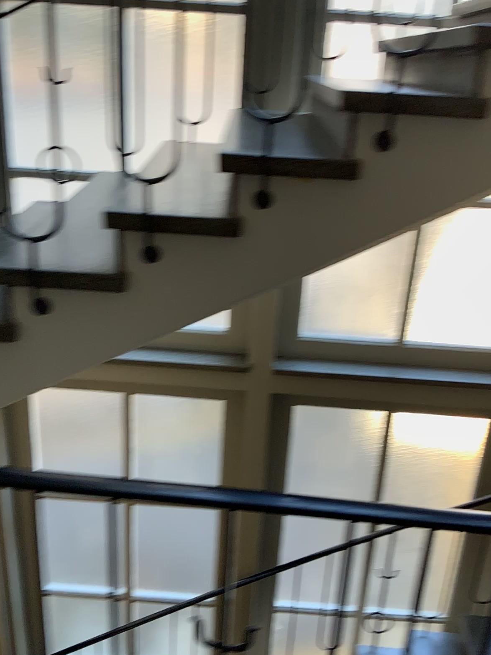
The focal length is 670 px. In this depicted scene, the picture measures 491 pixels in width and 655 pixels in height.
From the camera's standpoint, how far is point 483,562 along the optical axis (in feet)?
14.6

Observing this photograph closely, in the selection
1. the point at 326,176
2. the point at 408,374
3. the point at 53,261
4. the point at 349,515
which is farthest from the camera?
the point at 408,374

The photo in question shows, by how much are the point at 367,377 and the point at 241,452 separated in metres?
0.95

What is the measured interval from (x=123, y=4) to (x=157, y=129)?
2.25ft

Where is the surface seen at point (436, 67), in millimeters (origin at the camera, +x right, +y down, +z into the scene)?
(532, -726, 1854)

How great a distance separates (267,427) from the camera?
4.07m

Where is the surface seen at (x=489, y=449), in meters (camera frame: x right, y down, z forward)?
(1.61, 0.80, 4.36)

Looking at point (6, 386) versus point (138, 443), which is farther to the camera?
point (138, 443)

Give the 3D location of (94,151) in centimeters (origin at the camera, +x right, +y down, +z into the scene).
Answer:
(-72, -84, 320)

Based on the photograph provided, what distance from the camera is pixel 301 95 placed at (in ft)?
11.0

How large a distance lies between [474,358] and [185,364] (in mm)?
1714

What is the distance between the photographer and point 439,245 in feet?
12.4

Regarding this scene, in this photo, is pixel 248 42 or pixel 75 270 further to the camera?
pixel 248 42

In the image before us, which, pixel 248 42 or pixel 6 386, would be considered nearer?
pixel 6 386

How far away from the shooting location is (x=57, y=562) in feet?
15.5

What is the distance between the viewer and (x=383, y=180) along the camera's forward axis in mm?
1700

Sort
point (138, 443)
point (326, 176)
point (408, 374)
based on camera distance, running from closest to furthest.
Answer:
point (326, 176) → point (408, 374) → point (138, 443)

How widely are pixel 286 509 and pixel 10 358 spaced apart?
107 centimetres

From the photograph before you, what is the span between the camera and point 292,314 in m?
3.86

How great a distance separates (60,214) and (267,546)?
319 centimetres

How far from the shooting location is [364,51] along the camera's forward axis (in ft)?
10.7

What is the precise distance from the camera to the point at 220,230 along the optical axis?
173 centimetres

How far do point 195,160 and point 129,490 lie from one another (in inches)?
51.0
